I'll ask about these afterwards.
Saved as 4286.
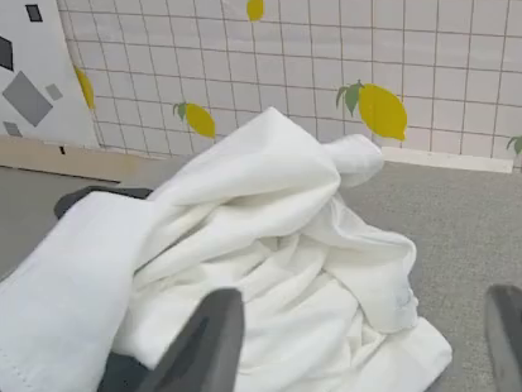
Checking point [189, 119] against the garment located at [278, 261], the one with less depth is the garment located at [278, 261].
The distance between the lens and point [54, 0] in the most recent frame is 117 centimeters.
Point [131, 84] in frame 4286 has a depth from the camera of 120 centimeters.
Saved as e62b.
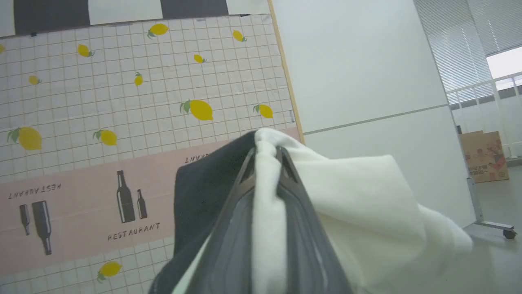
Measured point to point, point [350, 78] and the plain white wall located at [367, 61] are 16 centimeters apart.
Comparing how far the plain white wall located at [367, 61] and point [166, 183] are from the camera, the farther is the plain white wall located at [367, 61].
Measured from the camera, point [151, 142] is 72 centimeters away.
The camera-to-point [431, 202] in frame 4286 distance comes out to 44 centimeters.
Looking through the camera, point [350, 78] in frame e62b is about 109 centimeters away.
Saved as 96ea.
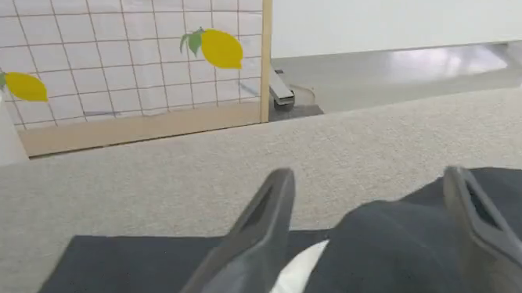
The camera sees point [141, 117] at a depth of 87 centimeters.
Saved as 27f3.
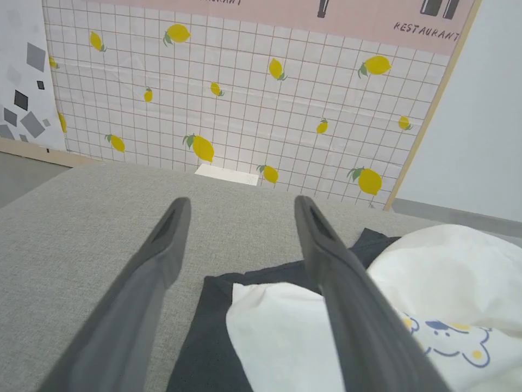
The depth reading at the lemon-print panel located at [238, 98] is 86 centimeters.
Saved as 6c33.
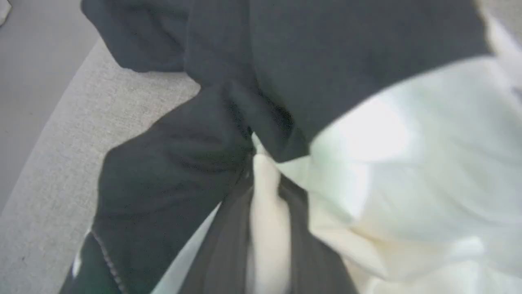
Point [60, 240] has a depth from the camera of 13 centimeters.
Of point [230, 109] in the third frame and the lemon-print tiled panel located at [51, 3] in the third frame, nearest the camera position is the lemon-print tiled panel located at [51, 3] in the third frame.
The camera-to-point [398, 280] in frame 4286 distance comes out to 29 centimeters.
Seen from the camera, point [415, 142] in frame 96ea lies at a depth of 34 centimeters.
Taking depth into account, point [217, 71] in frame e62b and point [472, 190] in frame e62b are 165 centimeters apart.
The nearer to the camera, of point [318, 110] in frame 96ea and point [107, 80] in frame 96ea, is point [107, 80] in frame 96ea.
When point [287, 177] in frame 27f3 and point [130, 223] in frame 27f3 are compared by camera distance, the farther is point [287, 177] in frame 27f3.
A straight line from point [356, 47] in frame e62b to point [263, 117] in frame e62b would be 74 centimeters long.
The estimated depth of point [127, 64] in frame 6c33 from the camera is 14 centimeters.
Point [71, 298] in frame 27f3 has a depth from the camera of 21 centimeters.
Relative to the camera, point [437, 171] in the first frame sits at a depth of 48 centimeters.
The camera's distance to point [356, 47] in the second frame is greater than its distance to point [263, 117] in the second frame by 28 centimeters.
